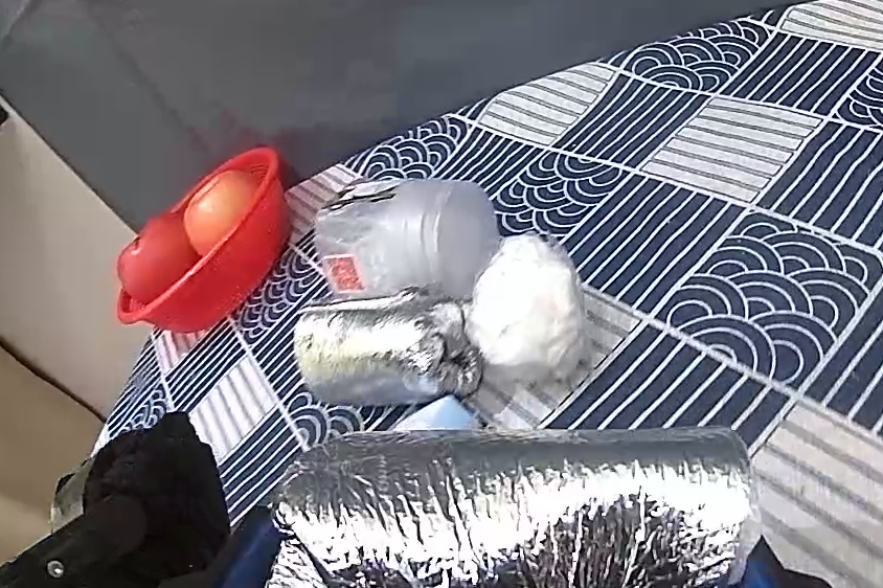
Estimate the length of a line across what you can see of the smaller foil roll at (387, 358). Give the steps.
Actual span ≈ 4.6 cm
Opposite edges: (378, 297), (395, 404)
Span in pixels = √((395 − 378)² + (404 − 297)²) = 108 px
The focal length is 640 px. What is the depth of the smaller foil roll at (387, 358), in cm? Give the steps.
Distance = focal length × actual span ÷ span in pixels = 640 × 4.6 ÷ 108 = 27.3 cm
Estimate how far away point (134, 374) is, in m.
0.505
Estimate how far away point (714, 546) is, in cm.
9.3
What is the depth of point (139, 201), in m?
0.576
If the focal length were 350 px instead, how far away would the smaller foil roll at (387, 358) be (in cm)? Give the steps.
Distance = focal length × actual span ÷ span in pixels = 350 × 4.6 ÷ 108 = 14.9 cm
